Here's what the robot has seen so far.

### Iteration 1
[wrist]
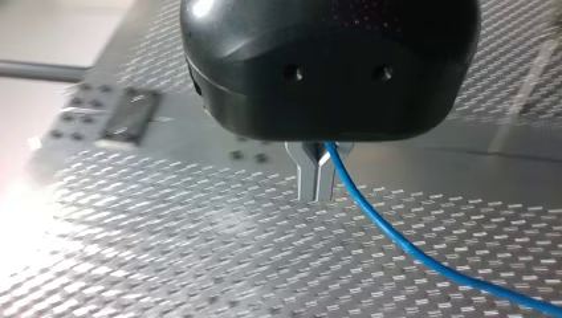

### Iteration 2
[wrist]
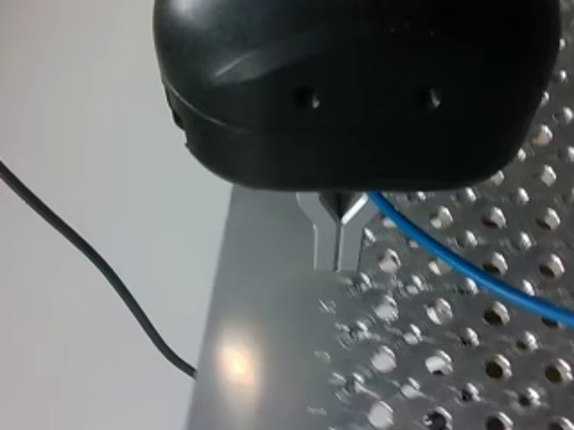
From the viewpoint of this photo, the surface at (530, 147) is twenty-three centimetres away.
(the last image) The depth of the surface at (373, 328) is twenty-one centimetres.
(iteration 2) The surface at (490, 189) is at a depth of twenty-three centimetres.
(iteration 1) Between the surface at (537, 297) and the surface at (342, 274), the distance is eighteen centimetres.
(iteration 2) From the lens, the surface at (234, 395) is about twenty-one centimetres away.
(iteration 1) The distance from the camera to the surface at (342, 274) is thirty-nine centimetres.
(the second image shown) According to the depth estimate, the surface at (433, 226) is twenty-two centimetres from the camera.
